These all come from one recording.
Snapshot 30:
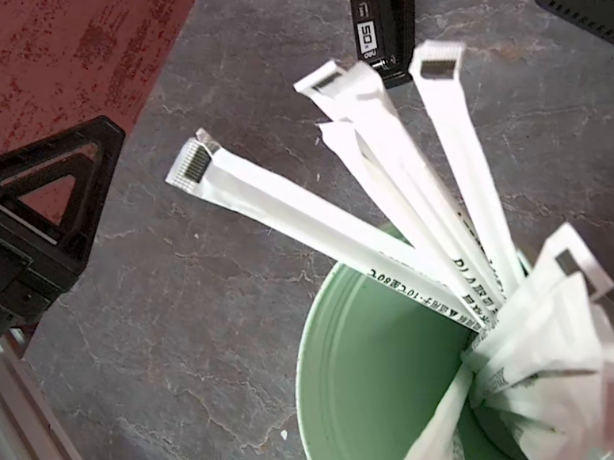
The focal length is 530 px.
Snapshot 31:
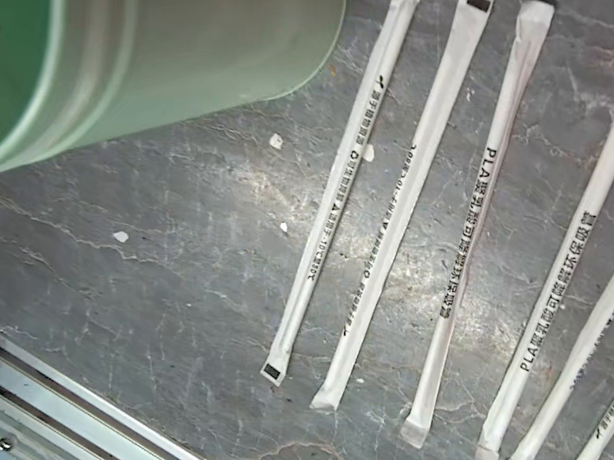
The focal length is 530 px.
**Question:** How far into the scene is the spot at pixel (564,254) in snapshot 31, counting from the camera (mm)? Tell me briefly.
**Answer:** About 243 millimetres.

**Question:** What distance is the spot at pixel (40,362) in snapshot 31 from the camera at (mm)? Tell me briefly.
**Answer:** 413 millimetres, roughly.

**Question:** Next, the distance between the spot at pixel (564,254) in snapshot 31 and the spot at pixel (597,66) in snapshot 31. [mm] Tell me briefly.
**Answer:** Around 85 millimetres, point to point.

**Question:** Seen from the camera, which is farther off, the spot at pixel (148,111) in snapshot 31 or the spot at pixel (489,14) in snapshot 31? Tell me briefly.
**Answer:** The spot at pixel (489,14) in snapshot 31 is deeper.

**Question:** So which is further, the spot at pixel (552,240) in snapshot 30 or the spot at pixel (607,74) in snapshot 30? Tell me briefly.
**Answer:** The spot at pixel (607,74) in snapshot 30, by depth.

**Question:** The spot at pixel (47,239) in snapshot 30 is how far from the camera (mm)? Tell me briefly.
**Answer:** Somewhere near 306 millimetres.

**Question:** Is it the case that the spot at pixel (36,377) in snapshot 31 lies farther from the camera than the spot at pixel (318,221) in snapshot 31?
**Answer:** yes

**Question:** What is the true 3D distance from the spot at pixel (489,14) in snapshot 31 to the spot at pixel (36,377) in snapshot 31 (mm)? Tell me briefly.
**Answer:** Roughly 368 millimetres in a straight line.

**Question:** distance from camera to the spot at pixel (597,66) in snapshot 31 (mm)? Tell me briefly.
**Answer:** Roughly 215 millimetres from the viewpoint.

